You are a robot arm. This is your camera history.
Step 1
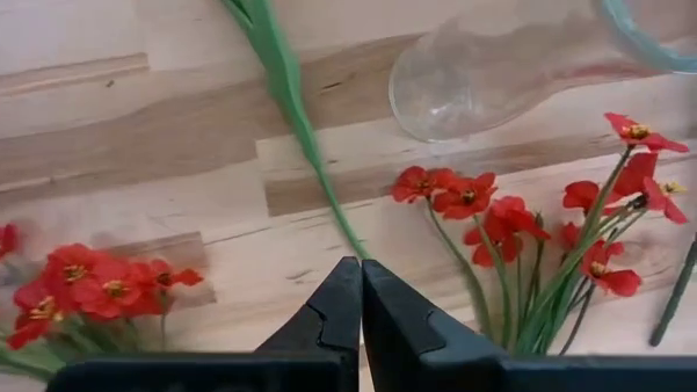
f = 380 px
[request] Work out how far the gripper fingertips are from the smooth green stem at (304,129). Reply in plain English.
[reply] The distance from the fingertips to the smooth green stem at (304,129) is 12.4 cm.
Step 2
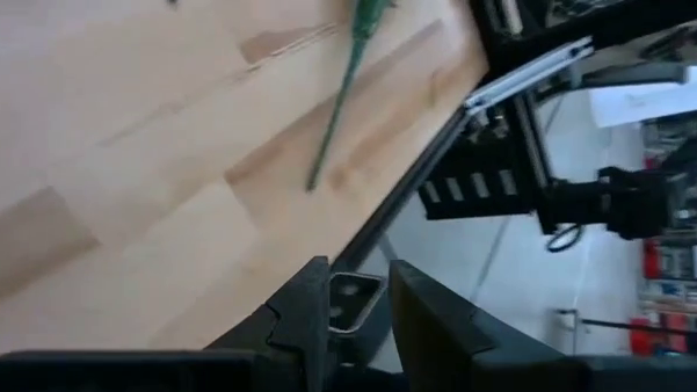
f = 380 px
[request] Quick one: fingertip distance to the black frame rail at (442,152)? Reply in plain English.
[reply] Distance from the claw tips to the black frame rail at (442,152) is estimated at 30.7 cm.
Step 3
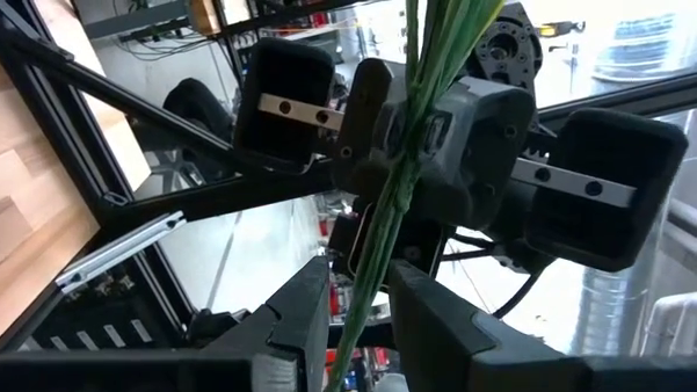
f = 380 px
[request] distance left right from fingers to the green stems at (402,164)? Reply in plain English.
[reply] Measured sideways from the fingers, the position of the green stems at (402,164) is 1.1 cm right.
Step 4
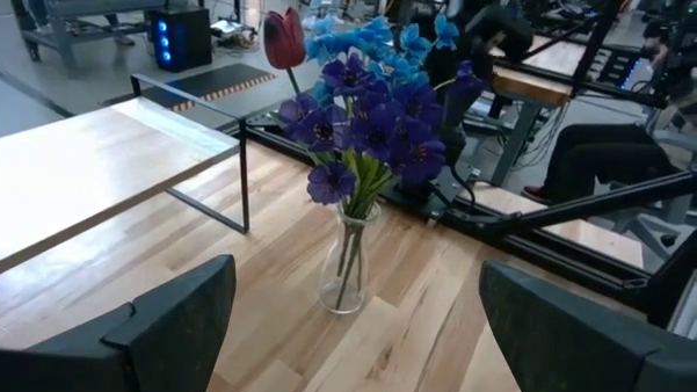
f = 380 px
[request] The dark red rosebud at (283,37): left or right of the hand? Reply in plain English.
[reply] To center on the dark red rosebud at (283,37), the arm must translate left.
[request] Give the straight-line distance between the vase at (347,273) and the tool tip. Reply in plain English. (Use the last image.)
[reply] From the fingertips, the distance to the vase at (347,273) comes to 33.6 cm.
